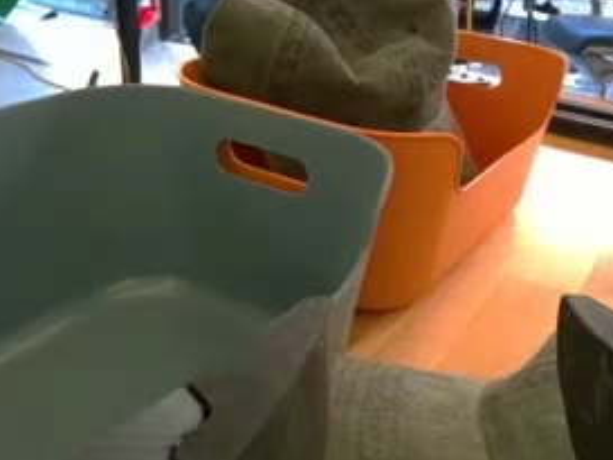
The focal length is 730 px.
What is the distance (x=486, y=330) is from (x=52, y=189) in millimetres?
251

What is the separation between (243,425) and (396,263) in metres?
0.352

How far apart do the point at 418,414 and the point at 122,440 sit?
18.8 cm

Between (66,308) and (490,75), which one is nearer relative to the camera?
(66,308)

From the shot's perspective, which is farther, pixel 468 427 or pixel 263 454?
pixel 468 427

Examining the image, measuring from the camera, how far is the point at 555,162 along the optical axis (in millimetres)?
674

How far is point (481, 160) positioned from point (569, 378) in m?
0.527

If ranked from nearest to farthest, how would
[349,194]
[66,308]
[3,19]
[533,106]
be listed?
1. [349,194]
2. [66,308]
3. [533,106]
4. [3,19]

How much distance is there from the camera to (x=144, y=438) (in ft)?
0.219

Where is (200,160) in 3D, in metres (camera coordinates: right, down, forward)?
(-0.057, -0.039, 0.412)

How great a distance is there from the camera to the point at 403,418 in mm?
243

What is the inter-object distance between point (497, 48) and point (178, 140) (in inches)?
11.61

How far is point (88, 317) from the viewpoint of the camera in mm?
419

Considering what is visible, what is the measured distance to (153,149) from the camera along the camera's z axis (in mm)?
418

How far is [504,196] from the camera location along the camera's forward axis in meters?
0.514

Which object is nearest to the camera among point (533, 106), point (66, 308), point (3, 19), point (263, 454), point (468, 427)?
point (263, 454)

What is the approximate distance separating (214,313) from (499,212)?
0.225 metres

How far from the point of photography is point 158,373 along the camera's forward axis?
1.230 feet

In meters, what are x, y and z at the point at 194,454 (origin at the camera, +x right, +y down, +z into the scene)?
(-0.009, 0.019, 0.064)

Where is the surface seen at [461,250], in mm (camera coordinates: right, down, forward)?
(103, 13, 475)

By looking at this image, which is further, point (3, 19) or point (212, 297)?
point (3, 19)

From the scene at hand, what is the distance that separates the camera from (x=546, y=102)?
55.3 cm

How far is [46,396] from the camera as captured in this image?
0.358 m
